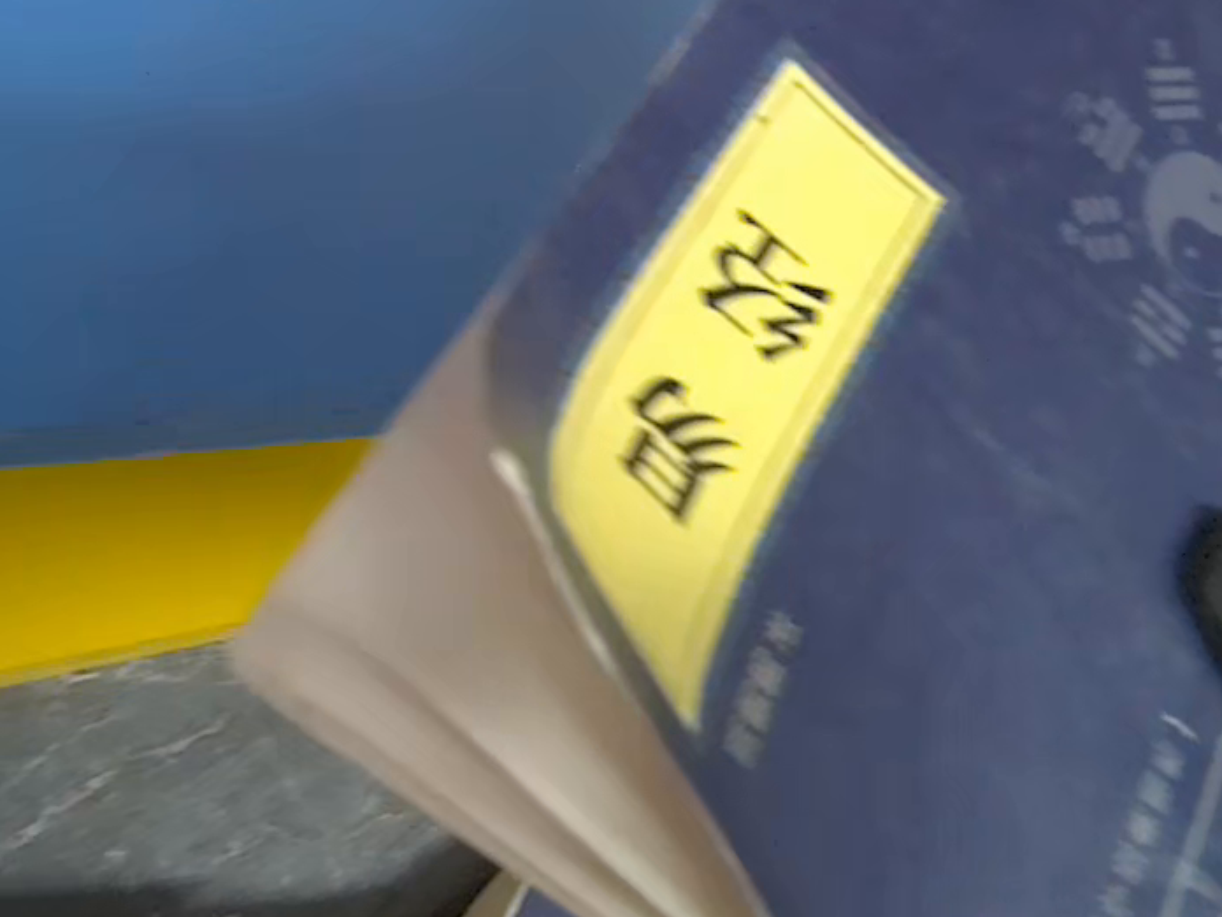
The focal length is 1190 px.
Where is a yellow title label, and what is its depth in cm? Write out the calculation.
Pixel: (711, 375)
Endpoints: (608, 604), (846, 109)
Span in pixels = √((846 - 608)² + (604 - 109)²) = 549 px
Real span ≈ 7.2 cm
Distance from the camera = focal length × real span / span in pixels = 1190 × 7.2 / 549 = 15.6 cm
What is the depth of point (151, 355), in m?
0.190
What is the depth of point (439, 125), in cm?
25.3
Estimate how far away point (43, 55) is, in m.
0.197
